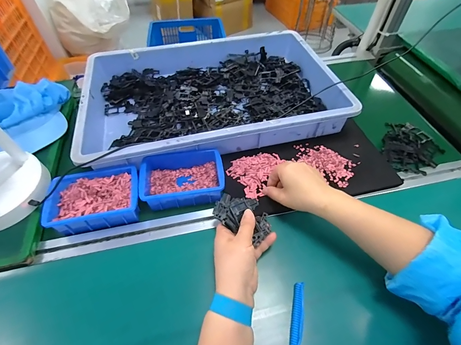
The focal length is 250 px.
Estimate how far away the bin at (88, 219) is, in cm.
45.6
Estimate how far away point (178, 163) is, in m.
0.462
